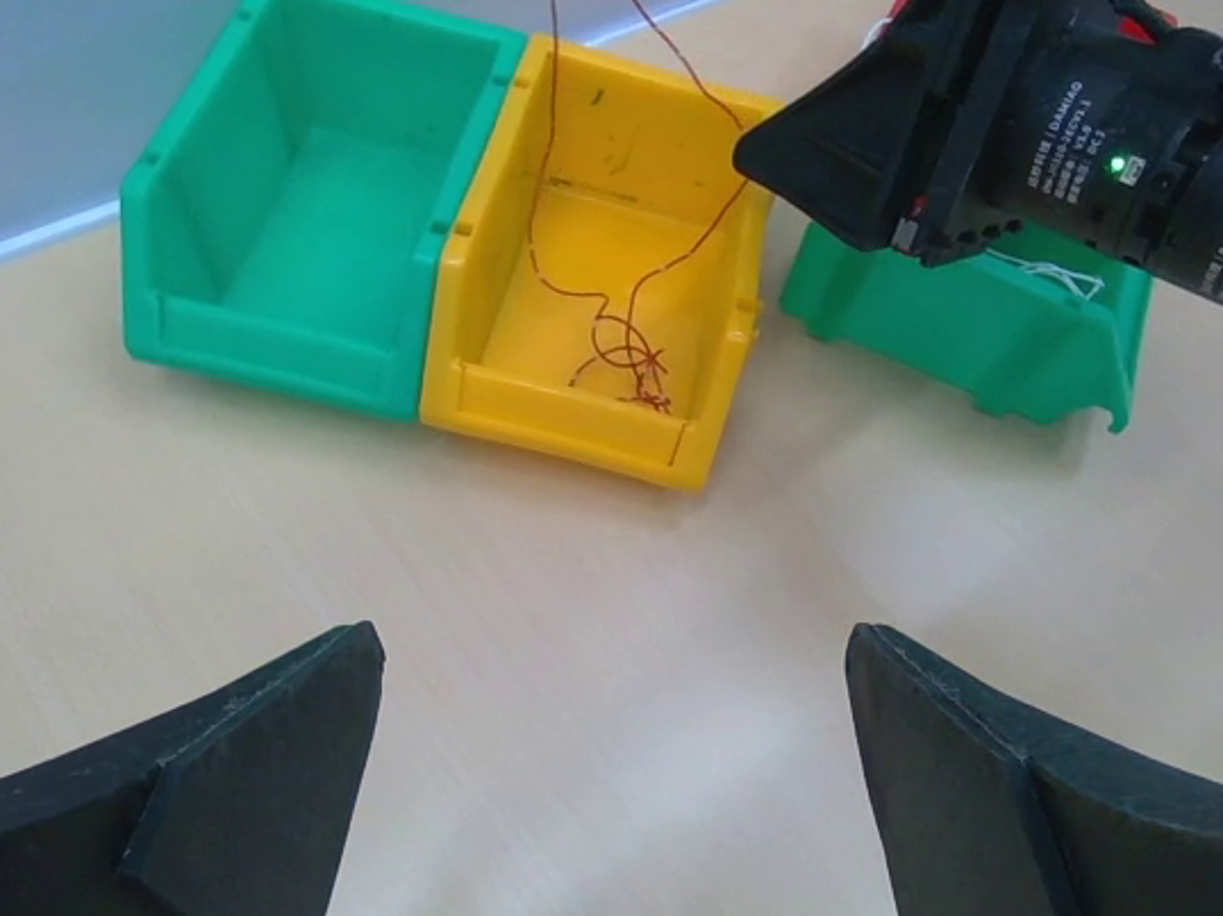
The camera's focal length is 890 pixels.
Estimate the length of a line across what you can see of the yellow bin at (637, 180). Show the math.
True size ≈ 12.0 cm
Edge pixels: (457, 222), (758, 303)
Size in the image = √((758 − 457)² + (303 − 222)²) = 312 px
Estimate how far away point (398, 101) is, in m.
0.424
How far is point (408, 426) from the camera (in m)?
0.391
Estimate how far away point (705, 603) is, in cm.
37.4
